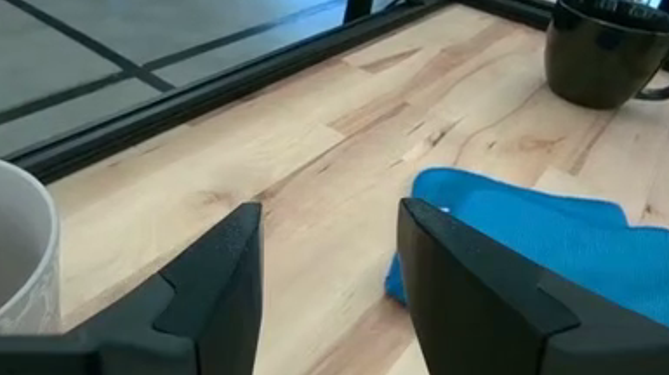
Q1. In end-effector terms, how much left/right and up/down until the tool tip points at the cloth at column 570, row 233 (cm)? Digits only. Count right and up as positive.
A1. [+17.6, -12.9]

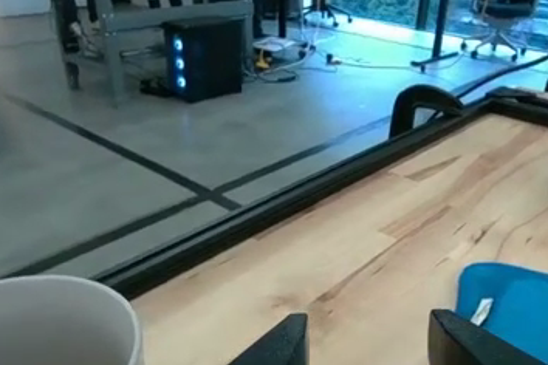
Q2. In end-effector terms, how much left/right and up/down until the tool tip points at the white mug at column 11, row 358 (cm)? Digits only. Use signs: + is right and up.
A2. [-15.3, -7.1]

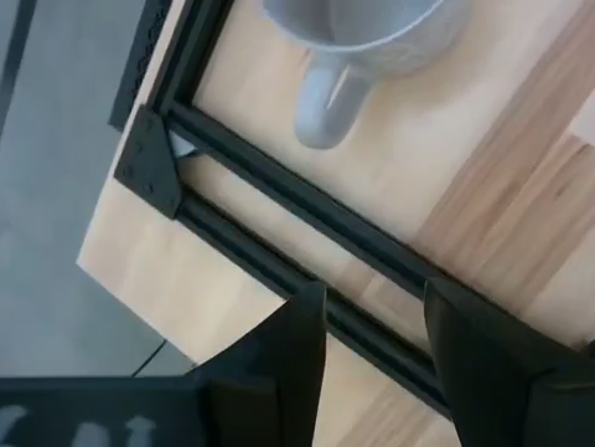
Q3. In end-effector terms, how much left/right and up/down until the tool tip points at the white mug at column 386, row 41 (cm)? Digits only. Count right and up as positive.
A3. [+1.0, +7.1]

